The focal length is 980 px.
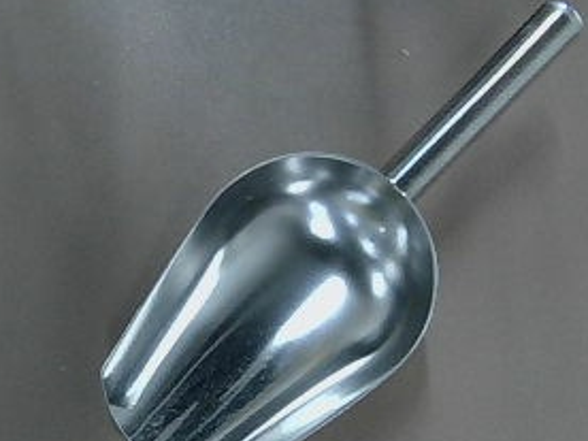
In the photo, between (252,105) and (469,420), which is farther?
(252,105)

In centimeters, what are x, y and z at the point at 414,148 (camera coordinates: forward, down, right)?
(39.5, -2.8, 4.6)

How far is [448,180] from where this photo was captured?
1.425 ft

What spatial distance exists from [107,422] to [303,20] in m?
0.20

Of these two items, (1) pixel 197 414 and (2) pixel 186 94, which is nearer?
(1) pixel 197 414

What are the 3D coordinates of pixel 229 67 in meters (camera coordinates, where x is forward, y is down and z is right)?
(0.441, -0.067, -0.029)

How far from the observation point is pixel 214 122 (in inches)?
17.13

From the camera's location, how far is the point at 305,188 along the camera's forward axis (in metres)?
0.39

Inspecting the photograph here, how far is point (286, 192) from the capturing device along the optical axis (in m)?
0.39

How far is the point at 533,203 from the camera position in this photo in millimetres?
434

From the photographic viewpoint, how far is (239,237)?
0.39 metres

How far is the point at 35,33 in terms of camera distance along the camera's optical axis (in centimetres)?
44.0

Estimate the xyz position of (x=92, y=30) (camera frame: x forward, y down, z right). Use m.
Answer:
(0.442, -0.085, -0.090)

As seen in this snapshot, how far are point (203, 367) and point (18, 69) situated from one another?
0.16m

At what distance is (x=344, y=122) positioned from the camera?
0.44 metres

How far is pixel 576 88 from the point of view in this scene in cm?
44.8

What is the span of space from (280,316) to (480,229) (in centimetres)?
9.7

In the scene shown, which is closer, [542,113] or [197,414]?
[197,414]

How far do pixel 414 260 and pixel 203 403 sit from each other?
10.0 cm

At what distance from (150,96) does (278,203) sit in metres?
0.09

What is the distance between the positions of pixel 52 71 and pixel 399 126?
15.4cm
